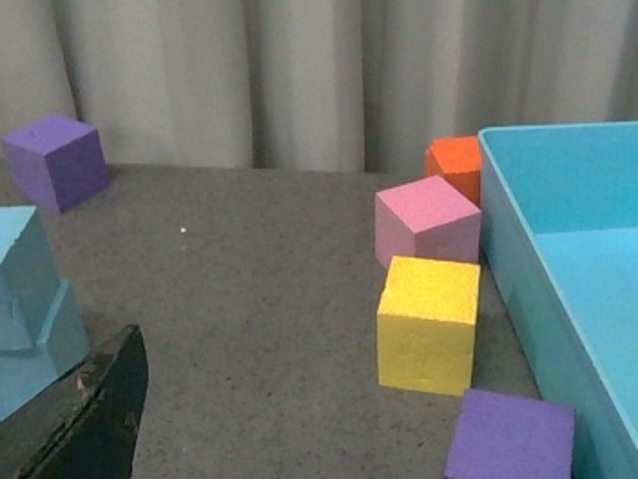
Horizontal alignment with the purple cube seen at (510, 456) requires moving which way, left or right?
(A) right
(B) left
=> A
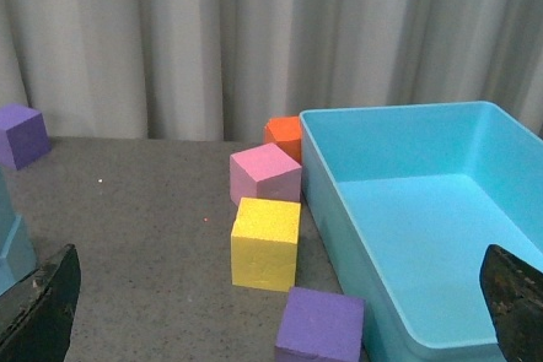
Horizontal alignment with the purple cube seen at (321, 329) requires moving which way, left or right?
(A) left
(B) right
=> B
